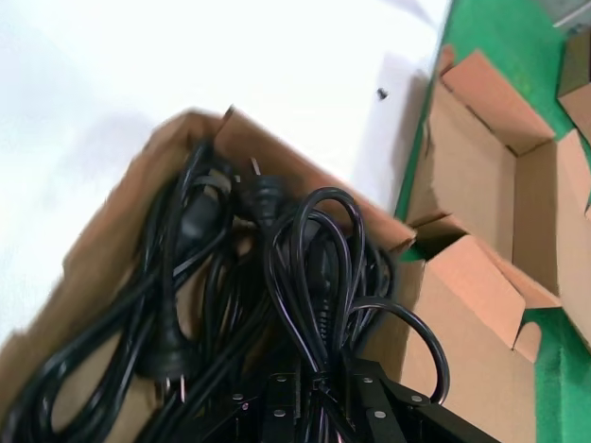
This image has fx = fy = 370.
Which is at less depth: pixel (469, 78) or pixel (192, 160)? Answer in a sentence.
The closer one is pixel (192, 160).
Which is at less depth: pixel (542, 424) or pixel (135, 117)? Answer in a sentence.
The closer one is pixel (135, 117).
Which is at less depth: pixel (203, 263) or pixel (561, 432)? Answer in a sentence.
The closer one is pixel (203, 263).
